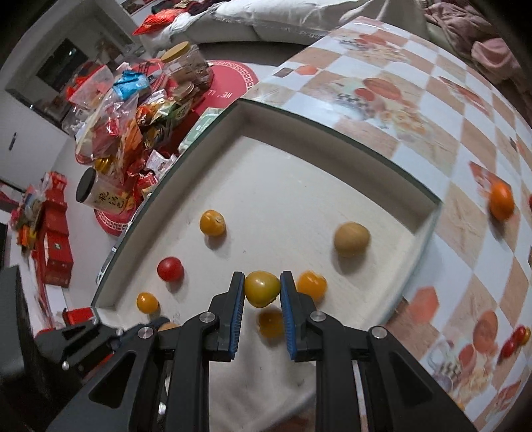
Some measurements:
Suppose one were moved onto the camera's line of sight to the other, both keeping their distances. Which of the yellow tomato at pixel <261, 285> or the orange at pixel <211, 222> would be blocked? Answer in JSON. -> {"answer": "the orange"}
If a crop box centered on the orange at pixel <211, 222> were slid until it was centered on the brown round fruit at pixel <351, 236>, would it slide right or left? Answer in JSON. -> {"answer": "right"}
